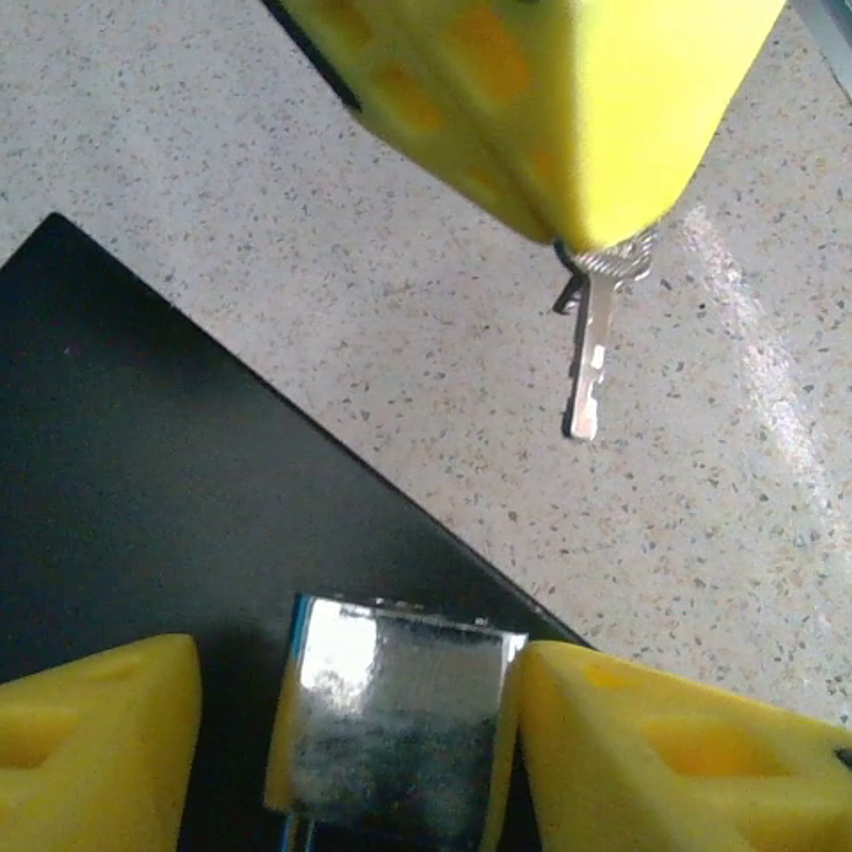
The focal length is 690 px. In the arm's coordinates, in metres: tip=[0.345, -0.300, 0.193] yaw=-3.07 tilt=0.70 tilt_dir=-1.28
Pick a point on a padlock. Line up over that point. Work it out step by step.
Padlock: pixel (393, 728)
Spot straight below the gripper: (357, 678)
Gap right in the picture ≈ 0.006 m
Gap up in the picture ≈ -0.004 m
Picture right, in the arm's axes = (cos(yaw), sin(yaw)) = (cos(-3.07), sin(-3.07)) = (-0.997, -0.072)
Picture up, in the arm's axes = (-sin(yaw), cos(yaw)) = (0.072, -0.997)
Move = gap right * picture right + gap up * picture up = 0.006 * (-0.997, -0.072) + (-0.004) * (0.072, -0.997) = (-0.006, 0.004) m
Target = tip + move = (0.345, -0.300) + (-0.006, 0.004) = (0.339, -0.296) m
Length of the move = sqrt((-0.006)^2 + 0.004^2) = 0.007 m
Lined up before the move (within 0.02 m)? 0.007 < 0.02, so yes
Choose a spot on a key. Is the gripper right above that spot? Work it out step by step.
Key: pixel (588, 364)
Spot straight below the gripper: (357, 678)
Gap right in the picture ≈ 0.031 m
Gap up in the picture ≈ 0.040 m
Picture right, in the arm's axes = (cos(yaw), sin(yaw)) = (cos(-3.07), sin(-3.07)) = (-0.997, -0.072)
Picture up, in the arm's axes = (-sin(yaw), cos(yaw)) = (0.072, -0.997)
Move = gap right * picture right + gap up * picture up = 0.031 * (-0.997, -0.072) + 0.040 * (0.072, -0.997) = (-0.028, -0.042) m
Target = tip + move = (0.345, -0.300) + (-0.028, -0.042) = (0.317, -0.342) m
Length of the move = sqrt((-0.028)^2 + (-0.042)^2) = 0.050 m
Lined up (within 0.02 m)? 0.050 >= 0.02, so no
